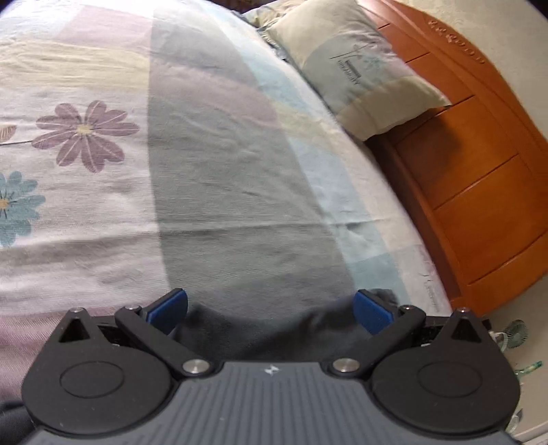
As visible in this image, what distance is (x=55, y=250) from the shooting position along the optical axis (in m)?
0.129

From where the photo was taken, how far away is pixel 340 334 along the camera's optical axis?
0.252 metres

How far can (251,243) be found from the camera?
0.809ft

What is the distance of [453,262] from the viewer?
61.9cm

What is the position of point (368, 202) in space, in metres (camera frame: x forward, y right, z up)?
(0.519, 0.209, 0.061)

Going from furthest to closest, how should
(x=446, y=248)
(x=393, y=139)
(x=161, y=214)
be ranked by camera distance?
(x=393, y=139) > (x=446, y=248) > (x=161, y=214)

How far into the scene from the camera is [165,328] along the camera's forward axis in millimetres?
106

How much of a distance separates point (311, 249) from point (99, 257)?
230 mm

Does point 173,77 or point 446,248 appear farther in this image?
point 446,248

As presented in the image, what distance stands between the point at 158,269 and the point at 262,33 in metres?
1.137

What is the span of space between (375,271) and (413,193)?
0.462m

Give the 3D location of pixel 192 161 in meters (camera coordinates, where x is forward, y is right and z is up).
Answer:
(0.252, -0.082, 0.073)

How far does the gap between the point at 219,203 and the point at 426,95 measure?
71.4 cm

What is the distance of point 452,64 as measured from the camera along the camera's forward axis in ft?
2.036

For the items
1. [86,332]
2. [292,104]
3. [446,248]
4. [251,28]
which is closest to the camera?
[86,332]

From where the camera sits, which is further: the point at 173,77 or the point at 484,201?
the point at 484,201

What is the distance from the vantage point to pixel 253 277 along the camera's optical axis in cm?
22.8

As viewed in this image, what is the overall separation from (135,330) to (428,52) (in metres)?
1.167

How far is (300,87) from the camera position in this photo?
2.238 feet

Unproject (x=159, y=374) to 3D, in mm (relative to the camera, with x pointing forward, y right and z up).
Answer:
(54, -29, -38)

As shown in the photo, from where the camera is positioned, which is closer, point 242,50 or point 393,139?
point 242,50

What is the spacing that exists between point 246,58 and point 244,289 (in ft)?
1.948

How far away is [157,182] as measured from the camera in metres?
0.213
